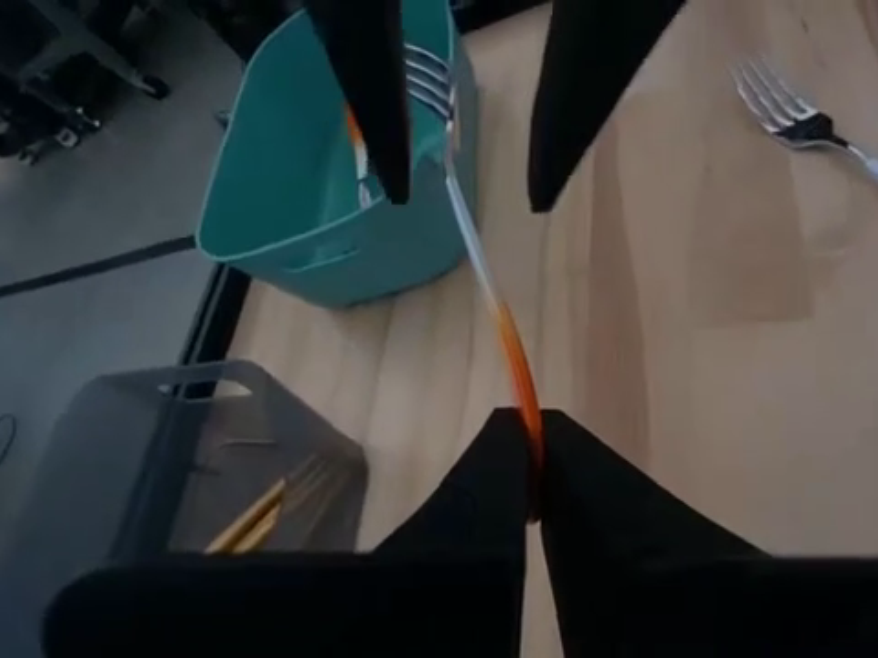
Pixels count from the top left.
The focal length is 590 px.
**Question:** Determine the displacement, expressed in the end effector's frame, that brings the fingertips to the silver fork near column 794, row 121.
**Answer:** 132 mm to the right, then 55 mm up, then 191 mm forward.

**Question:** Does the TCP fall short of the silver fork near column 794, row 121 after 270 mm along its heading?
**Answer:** No.

